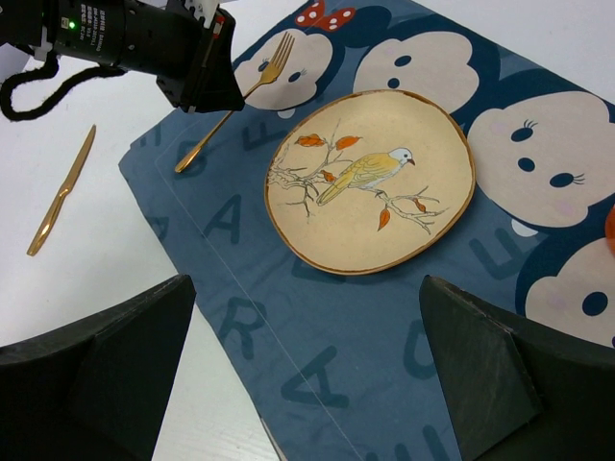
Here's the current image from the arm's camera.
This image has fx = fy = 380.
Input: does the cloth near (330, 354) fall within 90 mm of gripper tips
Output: no
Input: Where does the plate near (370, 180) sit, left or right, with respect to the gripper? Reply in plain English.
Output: Right for the plate near (370, 180).
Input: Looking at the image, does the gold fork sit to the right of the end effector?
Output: no
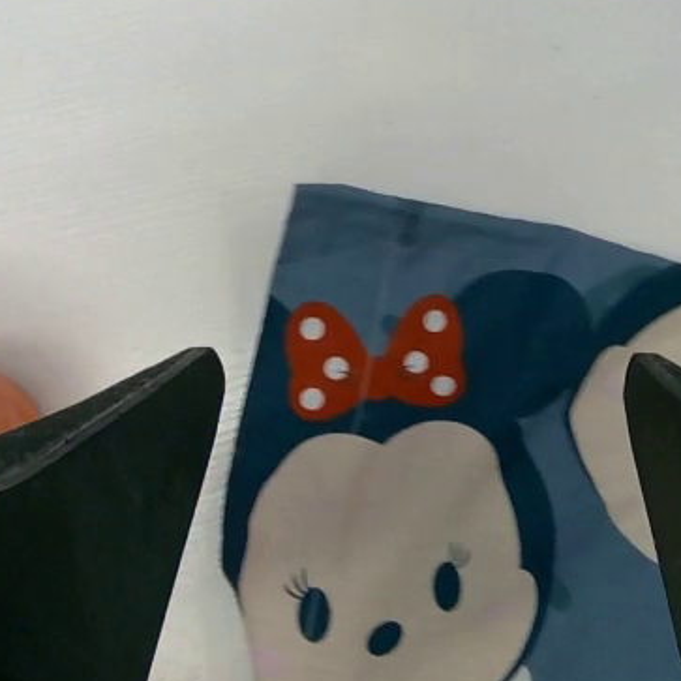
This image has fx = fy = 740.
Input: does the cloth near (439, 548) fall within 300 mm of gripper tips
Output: yes
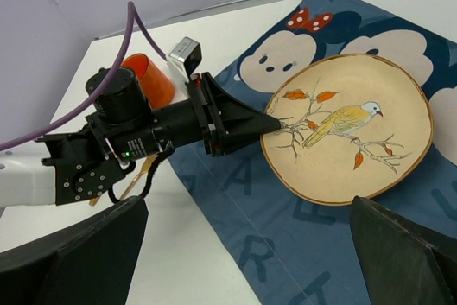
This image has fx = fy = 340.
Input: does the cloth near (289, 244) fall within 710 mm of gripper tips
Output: yes
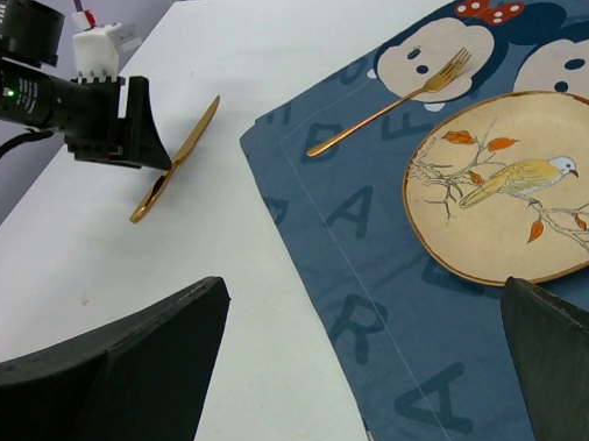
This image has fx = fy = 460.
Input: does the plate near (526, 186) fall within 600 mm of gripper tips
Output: yes
